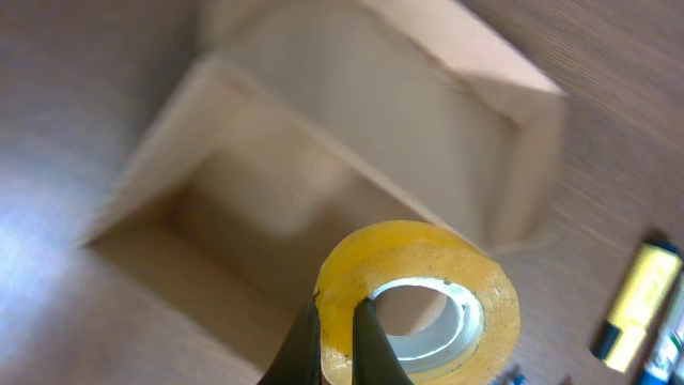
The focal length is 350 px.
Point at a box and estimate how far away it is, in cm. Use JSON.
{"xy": [359, 113], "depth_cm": 28.9}
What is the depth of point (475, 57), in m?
0.277
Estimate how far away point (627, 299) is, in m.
0.296
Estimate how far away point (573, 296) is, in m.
0.306
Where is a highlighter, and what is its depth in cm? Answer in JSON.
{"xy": [654, 271], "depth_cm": 29.0}
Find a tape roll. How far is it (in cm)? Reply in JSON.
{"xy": [400, 252], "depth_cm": 8.7}
